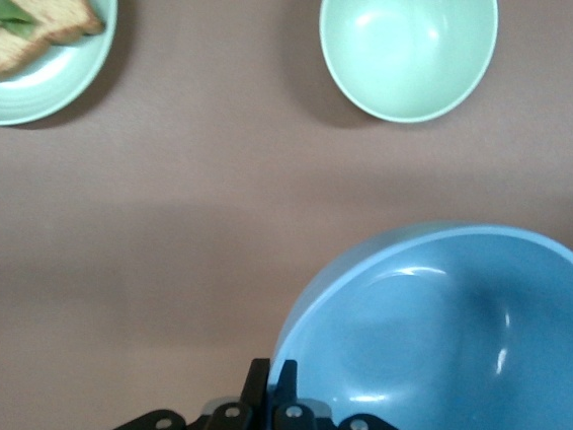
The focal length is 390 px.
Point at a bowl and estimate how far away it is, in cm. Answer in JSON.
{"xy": [406, 60], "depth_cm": 33.5}
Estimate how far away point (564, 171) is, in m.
0.385
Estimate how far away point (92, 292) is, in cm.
36.7
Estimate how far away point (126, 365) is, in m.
0.387
